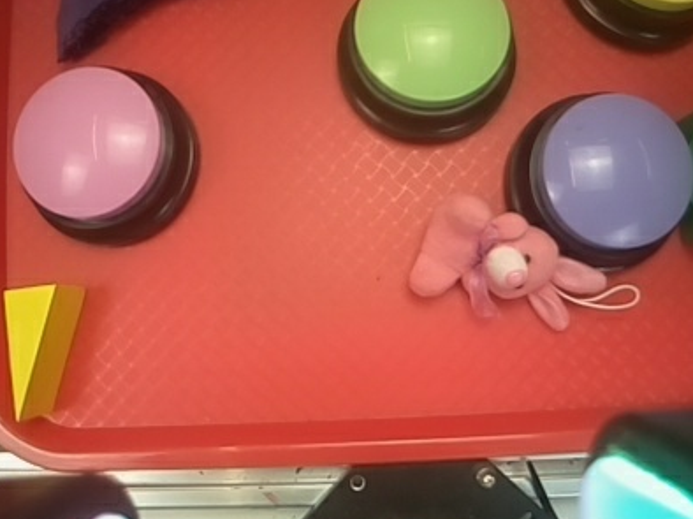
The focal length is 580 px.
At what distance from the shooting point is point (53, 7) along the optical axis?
1.016 ft

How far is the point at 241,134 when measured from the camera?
29.9 cm

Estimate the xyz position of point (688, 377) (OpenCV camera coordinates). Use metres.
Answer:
(0.173, 0.059, 0.278)

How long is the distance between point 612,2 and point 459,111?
9.8 centimetres

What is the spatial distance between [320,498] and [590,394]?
14.1cm

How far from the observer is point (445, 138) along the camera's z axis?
290 millimetres

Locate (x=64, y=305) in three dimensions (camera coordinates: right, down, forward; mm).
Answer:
(-132, 21, 272)

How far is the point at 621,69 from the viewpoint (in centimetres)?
29.9

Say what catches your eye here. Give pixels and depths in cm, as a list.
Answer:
- red tray [292,380]: 28.1 cm
- lilac-blue button [609,173]: 25.4 cm
- small pink plush bunny [500,263]: 25.2 cm
- green button [433,37]: 26.5 cm
- pink button [97,145]: 26.7 cm
- yellow wedge [43,347]: 26.5 cm

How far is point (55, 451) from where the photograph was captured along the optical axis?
0.879 feet

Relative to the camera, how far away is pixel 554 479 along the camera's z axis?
0.866 feet

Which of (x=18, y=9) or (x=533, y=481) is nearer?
(x=533, y=481)

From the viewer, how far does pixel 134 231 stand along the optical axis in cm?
28.3

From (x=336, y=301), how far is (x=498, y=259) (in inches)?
3.20

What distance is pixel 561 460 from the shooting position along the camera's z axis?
10.31 inches

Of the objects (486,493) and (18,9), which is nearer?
(486,493)

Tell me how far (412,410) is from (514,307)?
0.235 feet
